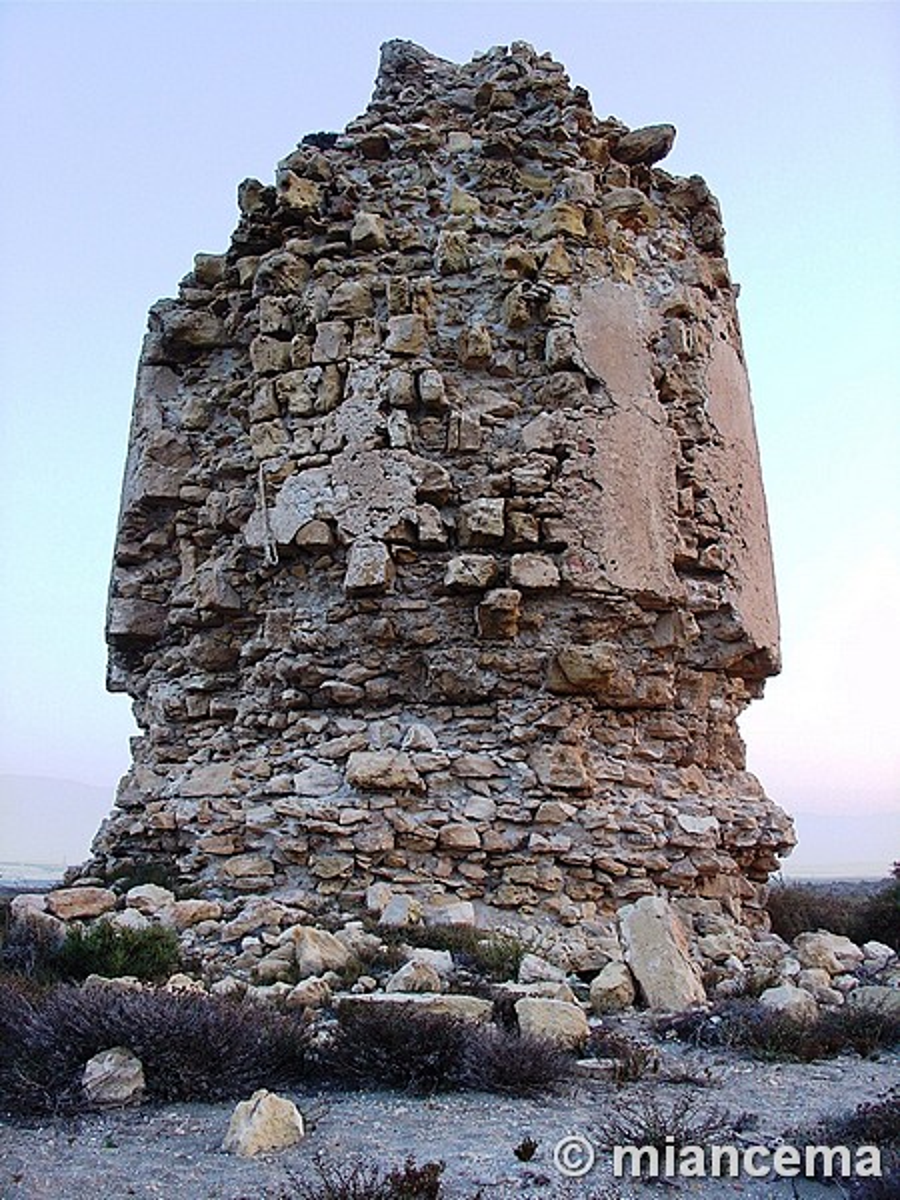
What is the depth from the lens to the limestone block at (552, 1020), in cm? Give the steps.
Opposite edges: (514, 1010), (589, 1032)
Actual size parallel to the image plane ≈ 32.0 cm
Apparent size = √((589 − 514)² + (1032 − 1010)²) = 78 px
Focal length ≈ 1180 px
Distance = focal length × actual size ÷ apparent size = 1180 × 32.0 ÷ 78 = 484.1 cm
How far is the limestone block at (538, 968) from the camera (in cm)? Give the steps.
Opposite edges: (517, 977), (566, 977)
Actual size parallel to the image plane ≈ 24.9 cm
Apparent size = 566 − 517 = 49 px
Distance = focal length × actual size ÷ apparent size = 1180 × 24.9 ÷ 49 = 599.6 cm
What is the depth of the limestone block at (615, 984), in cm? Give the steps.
Opposite edges: (612, 962), (612, 1014)
Actual size parallel to the image plane ≈ 25.9 cm
Apparent size = 1014 − 962 = 52 px
Distance = focal length × actual size ÷ apparent size = 1180 × 25.9 ÷ 52 = 587.7 cm
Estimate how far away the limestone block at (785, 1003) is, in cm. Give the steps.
Opposite edges: (760, 996), (818, 1013)
Actual size parallel to the image plane ≈ 29.7 cm
Apparent size = √((818 − 760)² + (1013 − 996)²) = 60 px
Distance = focal length × actual size ÷ apparent size = 1180 × 29.7 ÷ 60 = 584.1 cm
